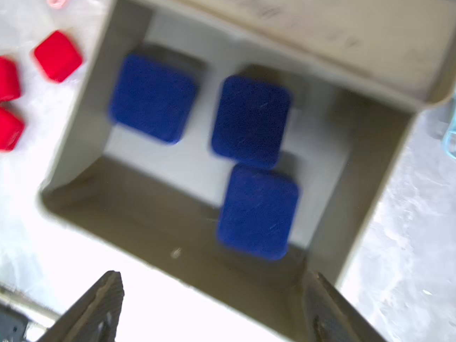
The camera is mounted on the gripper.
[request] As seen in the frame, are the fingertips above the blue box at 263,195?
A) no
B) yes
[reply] A
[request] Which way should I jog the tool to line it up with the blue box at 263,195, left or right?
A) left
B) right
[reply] B
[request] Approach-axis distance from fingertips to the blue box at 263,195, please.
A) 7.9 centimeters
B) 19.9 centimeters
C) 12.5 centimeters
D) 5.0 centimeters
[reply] A
